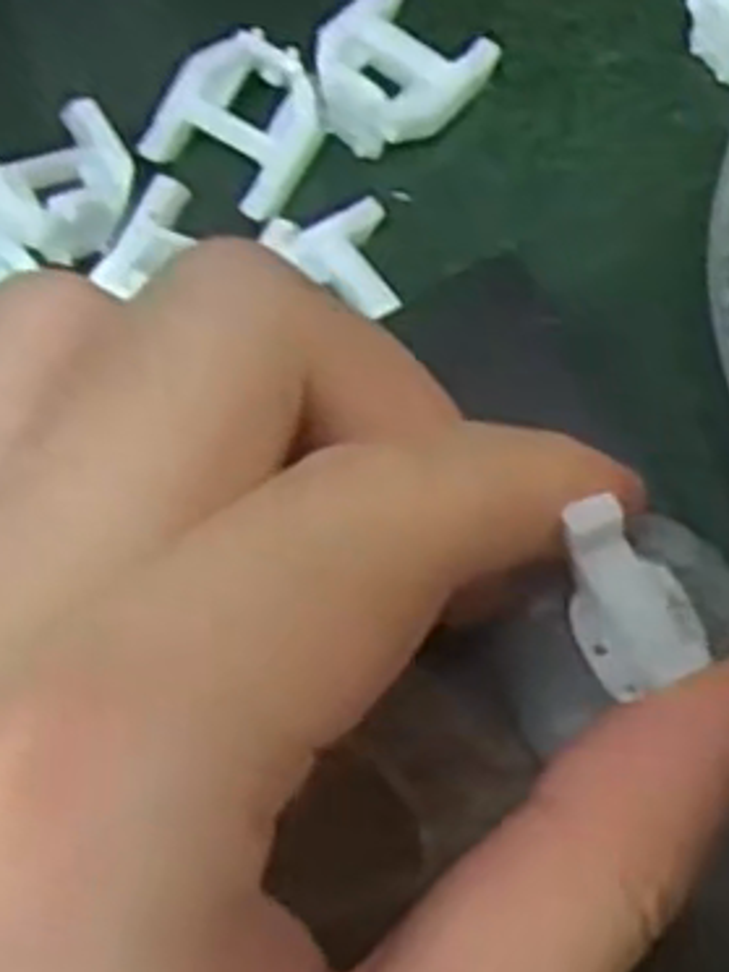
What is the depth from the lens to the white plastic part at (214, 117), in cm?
21.9
